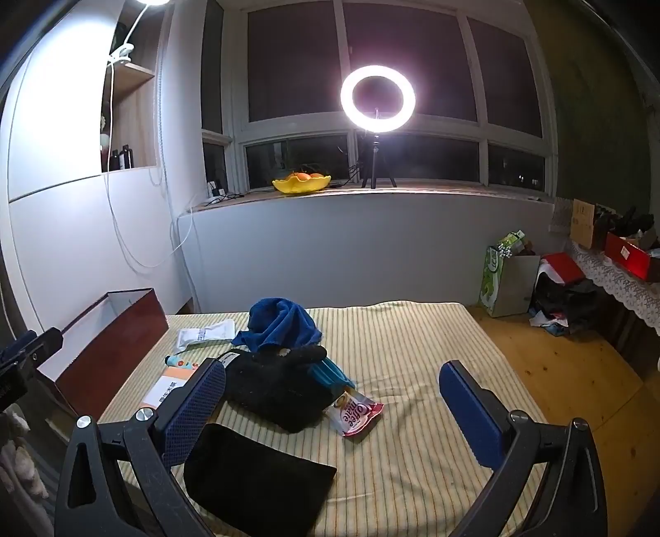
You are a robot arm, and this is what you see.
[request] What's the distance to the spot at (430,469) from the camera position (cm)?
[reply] Approximately 19.4 centimeters.
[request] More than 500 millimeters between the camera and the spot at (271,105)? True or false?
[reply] True
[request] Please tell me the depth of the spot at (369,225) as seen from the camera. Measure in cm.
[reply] It's about 79.5 centimeters away.
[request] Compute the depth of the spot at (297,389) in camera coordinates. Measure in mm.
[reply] Its depth is about 275 millimeters.
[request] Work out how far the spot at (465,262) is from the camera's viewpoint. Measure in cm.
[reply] The camera is 83.6 centimeters from the spot at (465,262).
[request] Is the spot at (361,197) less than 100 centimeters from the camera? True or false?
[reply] True
